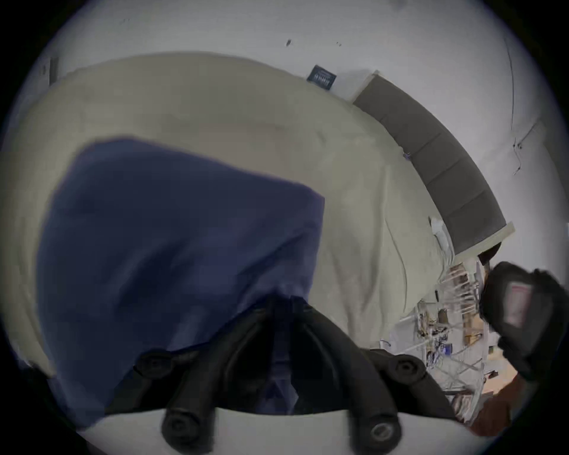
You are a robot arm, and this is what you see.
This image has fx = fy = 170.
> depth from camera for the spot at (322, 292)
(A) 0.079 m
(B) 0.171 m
(B) 0.171 m
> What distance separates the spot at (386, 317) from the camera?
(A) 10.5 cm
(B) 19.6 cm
(B) 19.6 cm
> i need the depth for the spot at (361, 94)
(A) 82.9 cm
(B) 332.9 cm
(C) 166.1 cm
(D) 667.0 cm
(A) 82.9 cm
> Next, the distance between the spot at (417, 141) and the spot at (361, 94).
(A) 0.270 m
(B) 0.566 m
(B) 0.566 m
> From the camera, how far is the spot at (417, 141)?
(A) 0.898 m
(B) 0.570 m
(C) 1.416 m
(B) 0.570 m
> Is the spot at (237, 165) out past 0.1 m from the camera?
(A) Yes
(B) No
(A) Yes
